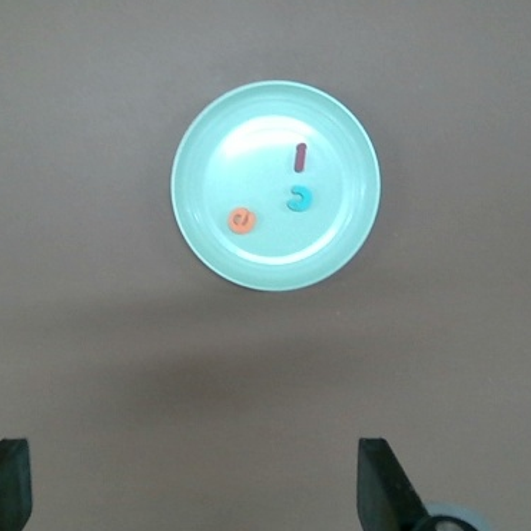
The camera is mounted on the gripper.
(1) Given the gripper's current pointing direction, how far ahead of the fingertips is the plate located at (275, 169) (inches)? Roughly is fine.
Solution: About 15 inches.
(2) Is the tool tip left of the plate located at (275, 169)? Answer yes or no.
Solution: Yes
